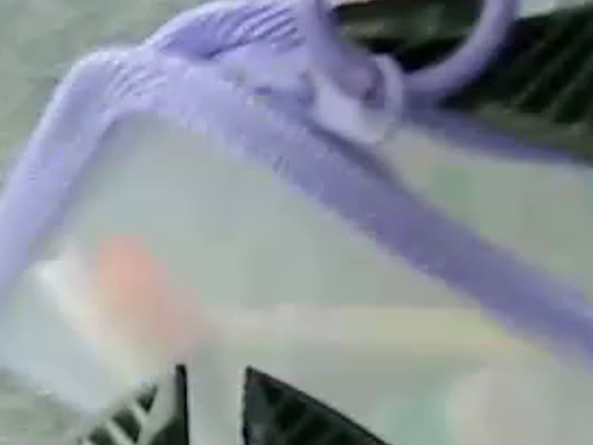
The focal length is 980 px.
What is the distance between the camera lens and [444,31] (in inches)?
4.58

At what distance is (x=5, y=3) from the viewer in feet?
1.41

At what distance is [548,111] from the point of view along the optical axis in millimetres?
106

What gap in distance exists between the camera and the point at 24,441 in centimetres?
33.4

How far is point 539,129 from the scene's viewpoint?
107 millimetres

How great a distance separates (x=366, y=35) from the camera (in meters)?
0.12

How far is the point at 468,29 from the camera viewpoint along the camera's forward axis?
11.5 centimetres

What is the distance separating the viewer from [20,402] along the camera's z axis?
0.34 metres

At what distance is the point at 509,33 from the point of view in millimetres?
110

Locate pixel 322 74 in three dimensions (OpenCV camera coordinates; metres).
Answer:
(0.003, -0.018, 0.123)
